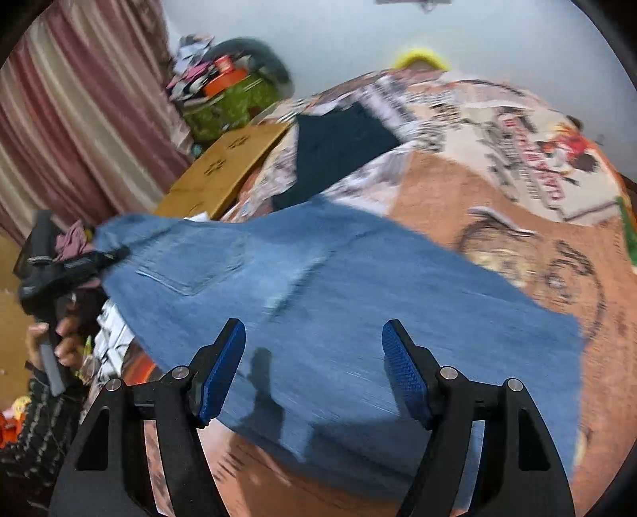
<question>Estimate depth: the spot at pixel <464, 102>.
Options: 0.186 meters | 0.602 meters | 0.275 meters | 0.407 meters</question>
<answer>0.407 meters</answer>
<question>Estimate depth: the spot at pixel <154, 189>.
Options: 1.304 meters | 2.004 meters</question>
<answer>1.304 meters</answer>
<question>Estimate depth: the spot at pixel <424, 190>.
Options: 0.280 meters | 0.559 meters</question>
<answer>0.280 meters</answer>
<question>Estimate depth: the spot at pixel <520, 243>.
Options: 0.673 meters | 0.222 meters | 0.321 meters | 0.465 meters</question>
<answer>0.222 meters</answer>
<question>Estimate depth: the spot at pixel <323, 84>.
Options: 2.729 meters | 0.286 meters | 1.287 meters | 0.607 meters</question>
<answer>1.287 meters</answer>
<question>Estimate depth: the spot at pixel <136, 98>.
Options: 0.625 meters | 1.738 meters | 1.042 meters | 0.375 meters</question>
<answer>1.042 meters</answer>
